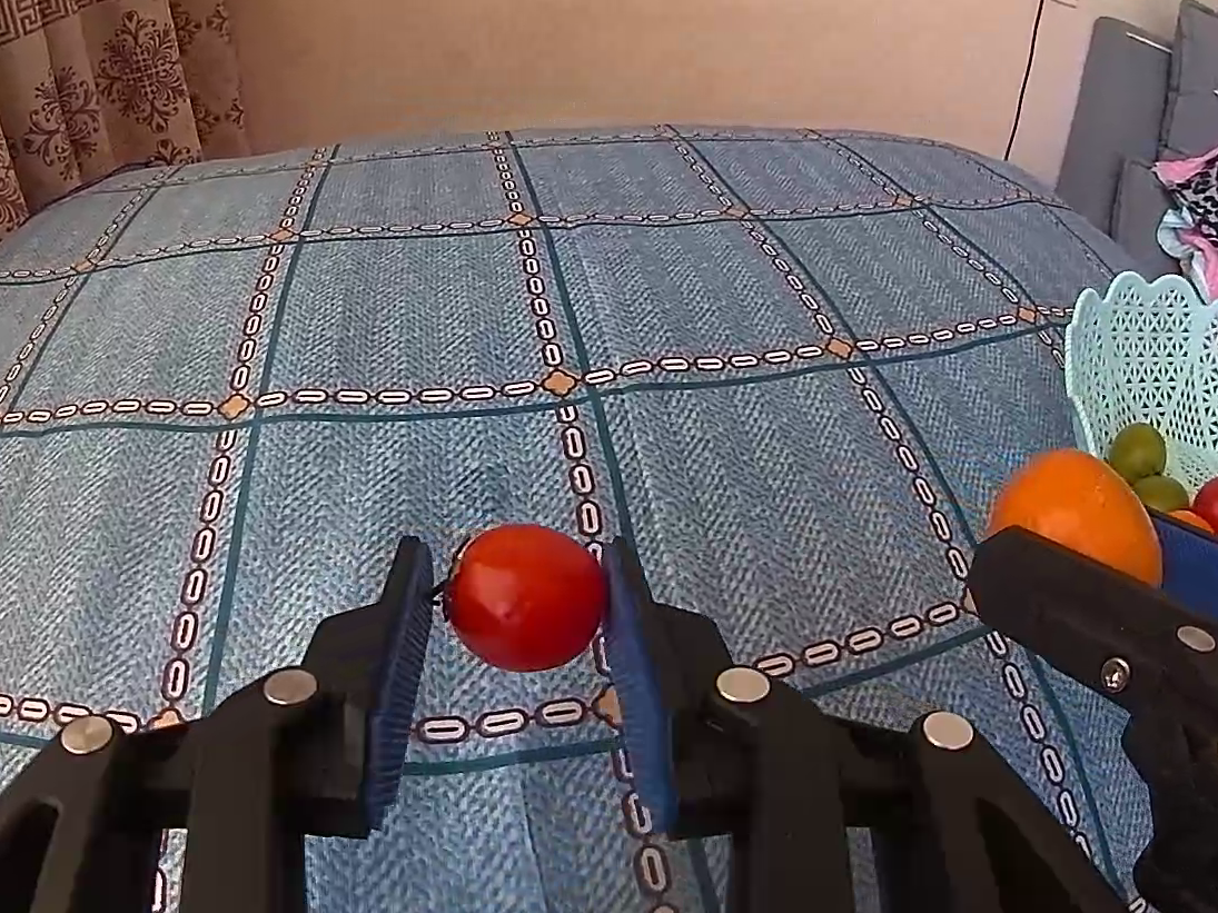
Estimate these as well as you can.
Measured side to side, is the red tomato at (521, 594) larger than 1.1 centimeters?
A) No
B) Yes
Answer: B)
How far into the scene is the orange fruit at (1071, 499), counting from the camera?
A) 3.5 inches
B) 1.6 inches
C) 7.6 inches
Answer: A)
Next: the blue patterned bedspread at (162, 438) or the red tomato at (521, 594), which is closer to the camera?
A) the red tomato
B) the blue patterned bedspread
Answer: A)
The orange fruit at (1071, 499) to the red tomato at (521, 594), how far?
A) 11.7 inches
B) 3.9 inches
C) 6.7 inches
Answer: B)
